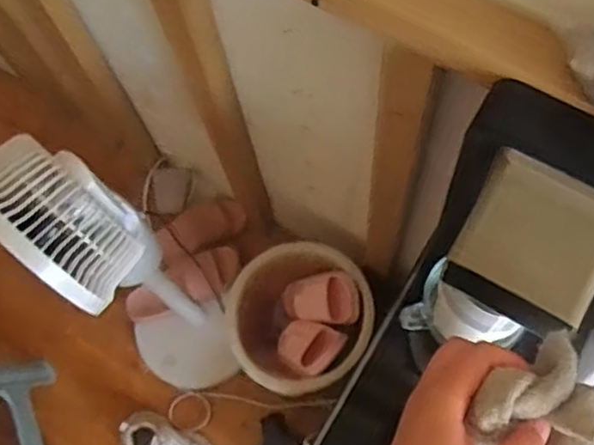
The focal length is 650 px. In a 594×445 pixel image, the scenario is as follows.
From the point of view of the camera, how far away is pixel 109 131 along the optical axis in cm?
146.6

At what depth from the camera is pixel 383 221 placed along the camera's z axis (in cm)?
86.6

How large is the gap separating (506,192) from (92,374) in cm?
115.5

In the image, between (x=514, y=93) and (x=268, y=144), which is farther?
(x=268, y=144)

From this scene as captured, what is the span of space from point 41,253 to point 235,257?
0.757 meters

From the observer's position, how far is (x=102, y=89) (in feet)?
4.406

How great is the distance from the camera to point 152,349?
1.402 m

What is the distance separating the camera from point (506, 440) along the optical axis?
383 millimetres

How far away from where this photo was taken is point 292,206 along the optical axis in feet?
3.908

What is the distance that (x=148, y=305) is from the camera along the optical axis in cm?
138.9

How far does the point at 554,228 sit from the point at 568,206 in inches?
0.76

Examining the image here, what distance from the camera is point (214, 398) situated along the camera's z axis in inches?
51.90

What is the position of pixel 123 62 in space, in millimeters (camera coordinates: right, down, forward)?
(-296, -277, 1134)

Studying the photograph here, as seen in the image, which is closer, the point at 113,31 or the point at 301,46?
the point at 301,46

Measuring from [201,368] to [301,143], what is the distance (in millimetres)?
607

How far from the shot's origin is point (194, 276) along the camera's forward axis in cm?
138.7

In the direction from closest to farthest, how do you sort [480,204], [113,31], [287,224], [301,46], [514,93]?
[480,204], [514,93], [301,46], [113,31], [287,224]

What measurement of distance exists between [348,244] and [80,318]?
1.939 ft

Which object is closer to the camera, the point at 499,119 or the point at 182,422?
the point at 499,119

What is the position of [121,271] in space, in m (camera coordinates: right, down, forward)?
(-0.205, 0.057, 0.790)

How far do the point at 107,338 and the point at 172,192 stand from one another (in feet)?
1.177

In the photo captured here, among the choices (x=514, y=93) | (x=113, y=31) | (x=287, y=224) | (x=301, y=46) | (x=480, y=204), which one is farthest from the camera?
(x=287, y=224)

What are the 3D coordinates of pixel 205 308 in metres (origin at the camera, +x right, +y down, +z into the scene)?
(-0.188, 0.178, 1.392)
